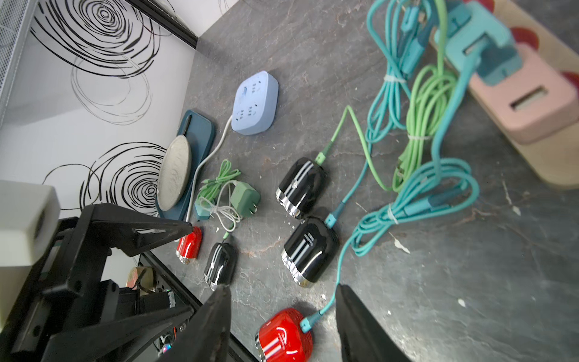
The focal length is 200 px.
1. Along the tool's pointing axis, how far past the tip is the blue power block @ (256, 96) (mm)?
321 millimetres.
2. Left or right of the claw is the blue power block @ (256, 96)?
Left.
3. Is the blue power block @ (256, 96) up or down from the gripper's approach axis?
Up.
